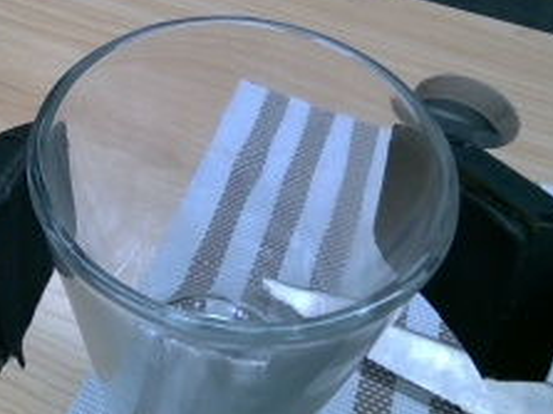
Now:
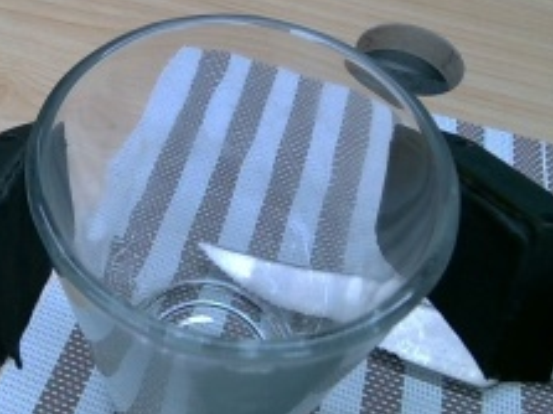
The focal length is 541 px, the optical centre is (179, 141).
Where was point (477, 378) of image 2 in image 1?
out of view
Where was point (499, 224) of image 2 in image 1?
on the gripper
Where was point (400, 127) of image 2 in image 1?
on the gripper
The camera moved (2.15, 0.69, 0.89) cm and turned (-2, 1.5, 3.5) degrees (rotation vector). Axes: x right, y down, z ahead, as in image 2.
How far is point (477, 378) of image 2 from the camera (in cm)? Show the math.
Same point in image 1: out of view, so can't triangulate
Depth by eye ~ 16.0 cm
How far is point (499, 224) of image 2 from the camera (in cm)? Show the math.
Same point in image 1: it moves with the camera, so can't triangulate
Depth by eye ~ 7.2 cm
